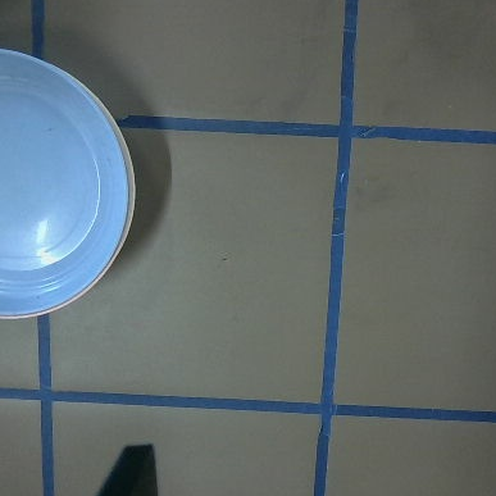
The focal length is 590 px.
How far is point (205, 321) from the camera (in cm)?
50.7
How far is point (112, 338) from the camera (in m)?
0.511
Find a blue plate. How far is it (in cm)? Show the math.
Location: (7, 173)
Endpoints: (5, 50), (5, 317)
Apparent size = 317 - 50 = 267 px
Real size: about 20.4 cm
Distance from the camera = focal length * real size / apparent size = 590 * 20.4 / 267 = 45.1 cm
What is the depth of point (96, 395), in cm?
52.0
